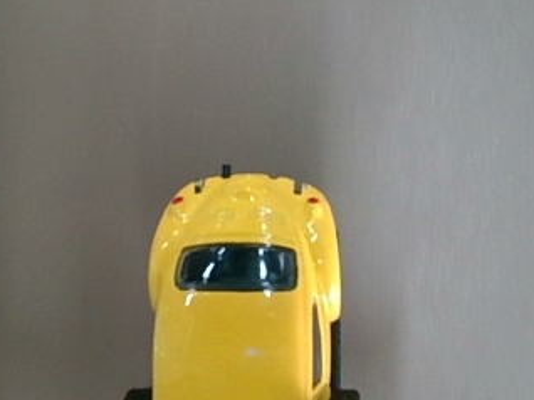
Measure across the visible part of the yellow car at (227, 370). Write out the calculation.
True size ≈ 3.9 cm
Opposite edges: (153, 370), (334, 371)
Size in pixels = √((334 - 153)² + (371 - 370)²) = 181 px
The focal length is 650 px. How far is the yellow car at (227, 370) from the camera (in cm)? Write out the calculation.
Depth = focal length · true size / size in pixels = 650 · 3.9 / 181 = 14.0 cm
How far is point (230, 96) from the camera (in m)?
0.198
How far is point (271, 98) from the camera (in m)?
0.198
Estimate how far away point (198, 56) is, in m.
0.199
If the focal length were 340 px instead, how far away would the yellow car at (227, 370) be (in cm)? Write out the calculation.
Depth = focal length · true size / size in pixels = 340 · 3.9 / 181 = 7.3 cm
